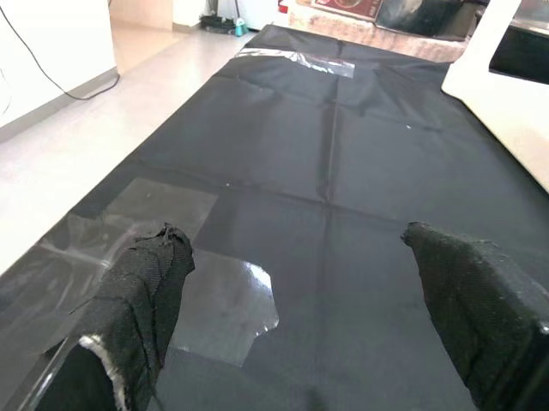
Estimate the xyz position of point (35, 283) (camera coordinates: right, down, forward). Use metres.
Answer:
(-0.118, 0.038, 0.170)

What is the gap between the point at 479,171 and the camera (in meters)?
0.343

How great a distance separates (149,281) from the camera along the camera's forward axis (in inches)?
2.82

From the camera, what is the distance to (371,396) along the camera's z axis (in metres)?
0.155

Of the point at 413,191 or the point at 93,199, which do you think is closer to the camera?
the point at 93,199

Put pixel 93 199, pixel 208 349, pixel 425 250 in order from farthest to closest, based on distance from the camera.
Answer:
pixel 93 199 → pixel 208 349 → pixel 425 250

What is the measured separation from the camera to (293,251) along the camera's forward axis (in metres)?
0.215

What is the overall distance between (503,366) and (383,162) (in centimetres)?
27.5

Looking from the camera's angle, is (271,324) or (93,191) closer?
(271,324)

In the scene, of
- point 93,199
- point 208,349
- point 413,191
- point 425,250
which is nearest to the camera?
point 425,250

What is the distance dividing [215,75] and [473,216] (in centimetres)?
31.2

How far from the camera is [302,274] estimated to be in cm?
20.3

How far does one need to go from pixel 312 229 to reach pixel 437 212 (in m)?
0.112

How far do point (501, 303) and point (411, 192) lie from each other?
0.240 metres

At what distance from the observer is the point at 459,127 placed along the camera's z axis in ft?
1.396

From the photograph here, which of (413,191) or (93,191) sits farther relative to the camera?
(413,191)

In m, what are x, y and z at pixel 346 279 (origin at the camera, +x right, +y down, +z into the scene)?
(0.039, 0.043, 0.205)

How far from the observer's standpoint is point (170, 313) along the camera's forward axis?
83mm

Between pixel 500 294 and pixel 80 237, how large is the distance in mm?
201

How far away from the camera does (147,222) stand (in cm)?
21.3

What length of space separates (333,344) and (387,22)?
3.259 feet

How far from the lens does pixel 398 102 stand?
453mm

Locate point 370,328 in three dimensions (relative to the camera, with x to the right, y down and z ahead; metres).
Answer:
(0.048, 0.063, 0.182)
